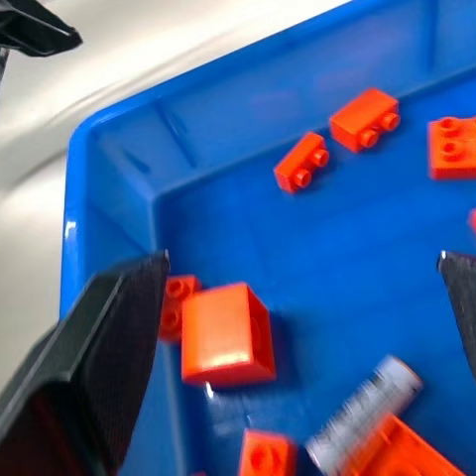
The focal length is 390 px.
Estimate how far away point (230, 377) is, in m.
0.158
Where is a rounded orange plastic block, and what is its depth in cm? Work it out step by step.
Pixel: (226, 334)
Edges: (219, 288), (229, 385)
Apparent size = √((229 − 219)² + (385 − 288)²) = 98 px
Real size ≈ 4.1 cm
Distance = focal length × real size / apparent size = 390 × 4.1 / 98 = 16.3 cm
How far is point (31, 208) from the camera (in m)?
0.280
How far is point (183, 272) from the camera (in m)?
0.207
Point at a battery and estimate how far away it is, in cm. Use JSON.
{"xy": [394, 386], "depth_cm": 14.4}
